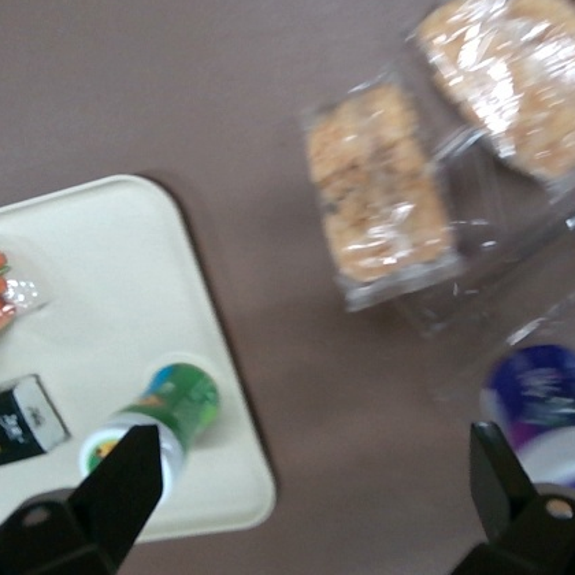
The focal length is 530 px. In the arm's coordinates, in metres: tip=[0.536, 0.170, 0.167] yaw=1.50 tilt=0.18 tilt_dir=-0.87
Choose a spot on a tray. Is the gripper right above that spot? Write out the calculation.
Tray: at (101, 260)
Spot straight below the gripper: (367, 287)
Offset right in the image ≈ -0.184 m
Offset up in the image ≈ -0.003 m
Image right, in the arm's axes = (cos(yaw), sin(yaw)) = (cos(1.50), sin(1.50)) = (0.071, 0.997)
Image up, in the arm's axes = (-sin(yaw), cos(yaw)) = (-0.997, 0.071)
Move = offset right × image right + offset up × image up = -0.184 × (0.071, 0.997) + (-0.003) × (-0.997, 0.071) = (-0.010, -0.184) m
Target = tip + move = (0.536, 0.170) + (-0.010, -0.184) = (0.526, -0.014) m
Length of the move = √((-0.010)² + (-0.184)²) = 0.184 m
Lined up (within 0.02 m)? 0.184 ≥ 0.02, so no
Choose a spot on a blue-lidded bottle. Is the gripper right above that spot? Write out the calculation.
Blue-lidded bottle: at (567, 431)
Spot straight below the gripper: (367, 287)
Offset right in the image ≈ 0.077 m
Offset up in the image ≈ -0.014 m
Image right, in the arm's axes = (cos(yaw), sin(yaw)) = (cos(1.50), sin(1.50)) = (0.071, 0.997)
Image up, in the arm's axes = (-sin(yaw), cos(yaw)) = (-0.997, 0.071)
Move = offset right × image right + offset up × image up = 0.077 × (0.071, 0.997) + (-0.014) × (-0.997, 0.071) = (0.019, 0.076) m
Target = tip + move = (0.536, 0.170) + (0.019, 0.076) = (0.555, 0.246) m
Length of the move = √(0.019² + 0.076²) = 0.078 m
Lined up (within 0.02 m)? 0.078 ≥ 0.02, so no
